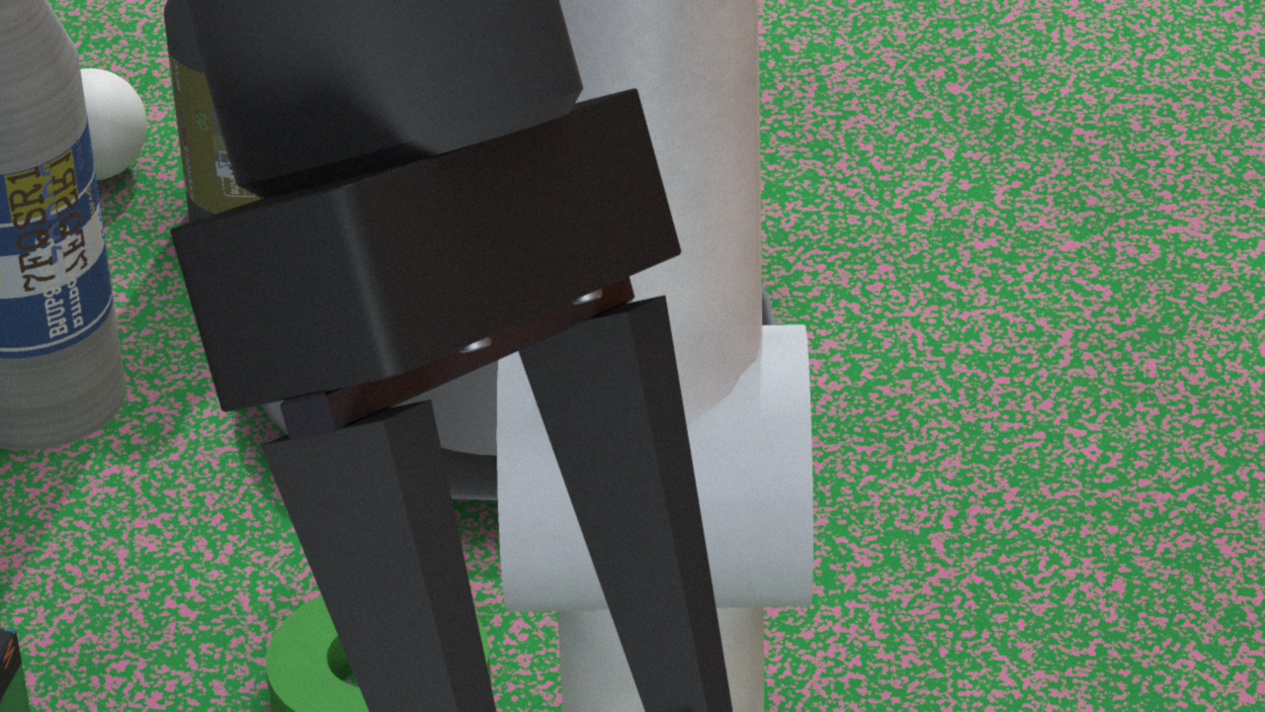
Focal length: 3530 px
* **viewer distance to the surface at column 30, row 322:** 1.193 metres
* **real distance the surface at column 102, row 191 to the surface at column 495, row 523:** 0.257 metres
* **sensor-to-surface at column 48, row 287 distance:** 1.188 metres
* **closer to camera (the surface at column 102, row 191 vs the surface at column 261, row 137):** the surface at column 261, row 137
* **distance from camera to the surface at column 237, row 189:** 1.301 metres
